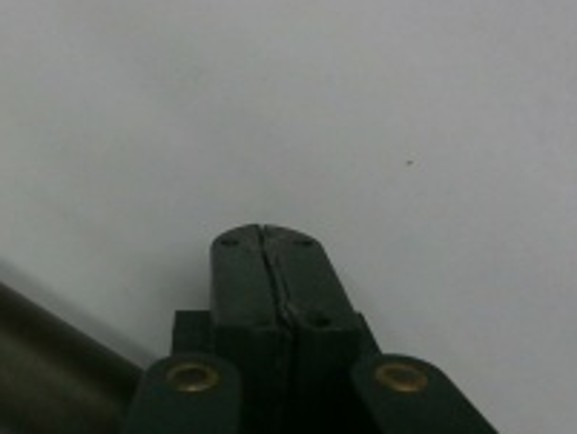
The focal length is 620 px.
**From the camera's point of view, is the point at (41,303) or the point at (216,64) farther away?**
the point at (216,64)

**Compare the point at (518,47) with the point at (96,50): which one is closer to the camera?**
the point at (96,50)

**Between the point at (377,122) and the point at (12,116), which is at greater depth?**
the point at (377,122)

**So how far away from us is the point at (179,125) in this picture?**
5 inches

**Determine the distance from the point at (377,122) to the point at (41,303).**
3 inches

